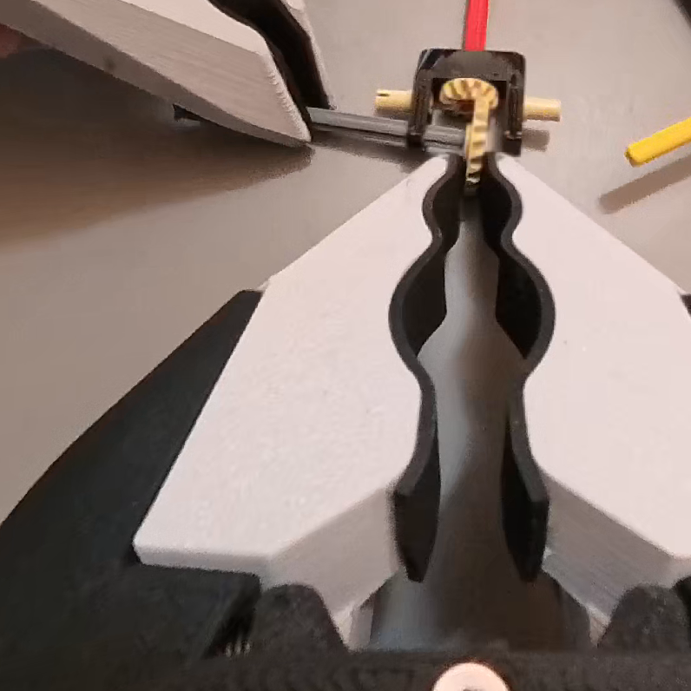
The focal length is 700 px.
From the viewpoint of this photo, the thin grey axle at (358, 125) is 14.7 cm away.
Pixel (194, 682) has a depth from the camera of 5.9 cm.
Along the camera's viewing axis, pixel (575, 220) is 10.3 cm out.
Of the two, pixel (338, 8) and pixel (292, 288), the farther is pixel (338, 8).
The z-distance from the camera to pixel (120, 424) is 8.4 cm.
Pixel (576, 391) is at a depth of 7.8 cm.
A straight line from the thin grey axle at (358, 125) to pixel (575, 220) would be 6.1 cm long.
